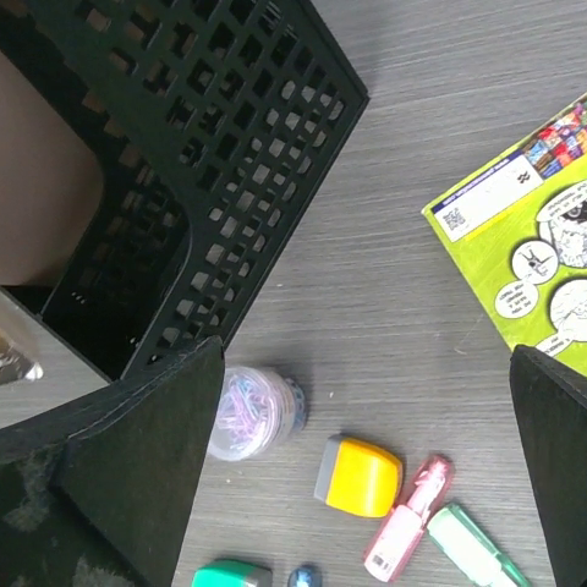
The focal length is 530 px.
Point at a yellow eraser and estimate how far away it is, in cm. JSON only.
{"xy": [361, 470], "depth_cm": 33.8}
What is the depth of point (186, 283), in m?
0.330
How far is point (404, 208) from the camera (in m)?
0.380
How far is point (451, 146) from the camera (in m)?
0.376
